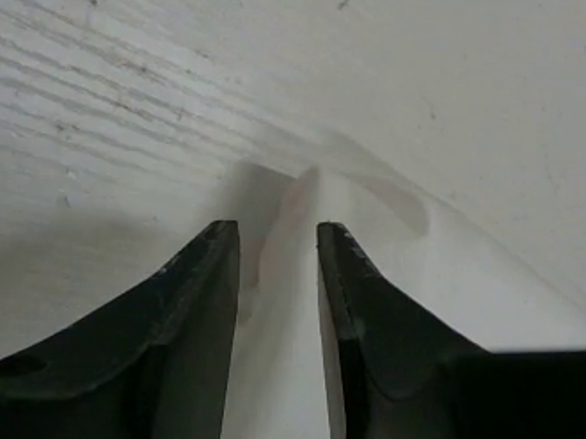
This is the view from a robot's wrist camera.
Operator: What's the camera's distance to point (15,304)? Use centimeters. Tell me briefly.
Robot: Point (15,304) lies at roughly 15.2 cm from the camera.
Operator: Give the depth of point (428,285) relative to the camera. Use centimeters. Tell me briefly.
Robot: Seen from the camera, point (428,285) lies at a depth of 24.4 cm.
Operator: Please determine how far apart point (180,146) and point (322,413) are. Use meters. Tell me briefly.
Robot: Straight-line distance, point (180,146) to point (322,413): 0.097 m.
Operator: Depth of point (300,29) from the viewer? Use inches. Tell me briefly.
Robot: The distance from the camera to point (300,29) is 7.6 in.
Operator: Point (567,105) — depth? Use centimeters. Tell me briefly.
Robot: The estimated depth of point (567,105) from the camera is 29.1 cm.
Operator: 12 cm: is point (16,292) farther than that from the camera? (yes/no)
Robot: Yes.
